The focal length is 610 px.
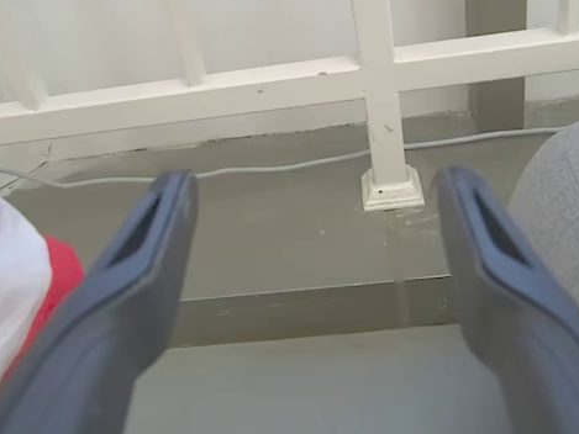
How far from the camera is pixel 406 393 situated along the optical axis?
0.629 metres

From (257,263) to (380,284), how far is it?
5.79 inches

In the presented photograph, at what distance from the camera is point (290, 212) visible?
0.776m

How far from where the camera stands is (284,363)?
68.9cm

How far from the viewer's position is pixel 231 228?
770 mm

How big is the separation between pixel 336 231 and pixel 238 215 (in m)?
0.138

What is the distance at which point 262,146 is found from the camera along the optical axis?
906 millimetres

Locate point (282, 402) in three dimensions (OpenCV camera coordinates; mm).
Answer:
(-7, 188, 651)

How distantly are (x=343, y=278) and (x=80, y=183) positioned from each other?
474 millimetres

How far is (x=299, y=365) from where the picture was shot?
68.2 centimetres

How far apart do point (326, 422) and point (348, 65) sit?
37.0 cm

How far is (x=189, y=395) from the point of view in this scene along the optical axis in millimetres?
680

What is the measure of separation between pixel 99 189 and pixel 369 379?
0.494 metres

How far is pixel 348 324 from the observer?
2.265ft

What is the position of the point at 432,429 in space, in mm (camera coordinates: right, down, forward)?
(134, 197, 595)

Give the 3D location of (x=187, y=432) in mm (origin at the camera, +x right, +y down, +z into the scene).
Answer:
(-103, 216, 645)

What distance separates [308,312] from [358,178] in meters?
0.209

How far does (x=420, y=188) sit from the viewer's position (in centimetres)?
75.2
